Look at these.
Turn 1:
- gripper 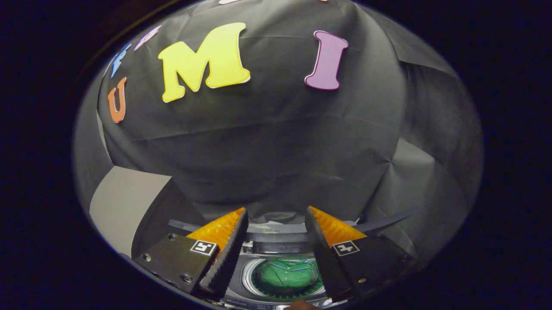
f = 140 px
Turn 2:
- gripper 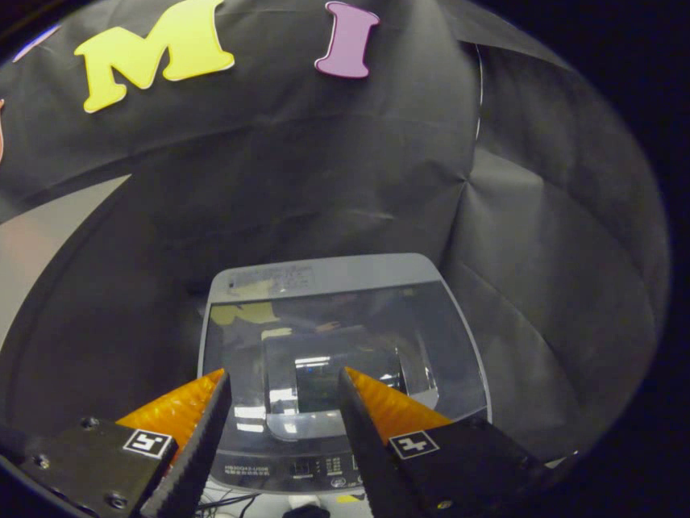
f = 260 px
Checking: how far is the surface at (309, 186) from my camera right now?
The distance from the camera to the surface at (309, 186) comes out to 59.2 cm.
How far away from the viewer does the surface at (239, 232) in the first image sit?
The distance from the camera to the surface at (239, 232) in the first image comes out to 9.7 cm.
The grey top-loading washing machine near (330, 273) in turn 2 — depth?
The grey top-loading washing machine near (330, 273) in turn 2 sits 37.0 cm from the camera.
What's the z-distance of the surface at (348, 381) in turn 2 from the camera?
The camera is separated from the surface at (348, 381) in turn 2 by 13.0 cm.
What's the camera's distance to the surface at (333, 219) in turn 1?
The surface at (333, 219) in turn 1 sits 11.2 cm from the camera.
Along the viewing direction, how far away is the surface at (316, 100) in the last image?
The camera sees the surface at (316, 100) in the last image at a depth of 45.0 cm.
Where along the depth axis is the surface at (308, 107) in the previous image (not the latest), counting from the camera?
The surface at (308, 107) in the previous image (not the latest) sits 40.3 cm from the camera.
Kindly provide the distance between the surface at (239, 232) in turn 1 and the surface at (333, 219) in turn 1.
As the crow flies, the surface at (239, 232) in turn 1 to the surface at (333, 219) in turn 1 is 8.6 cm.
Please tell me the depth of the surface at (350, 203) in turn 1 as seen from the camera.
The surface at (350, 203) in turn 1 appears at a camera distance of 59.9 cm.
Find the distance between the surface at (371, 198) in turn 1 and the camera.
The camera sees the surface at (371, 198) in turn 1 at a depth of 55.2 cm.
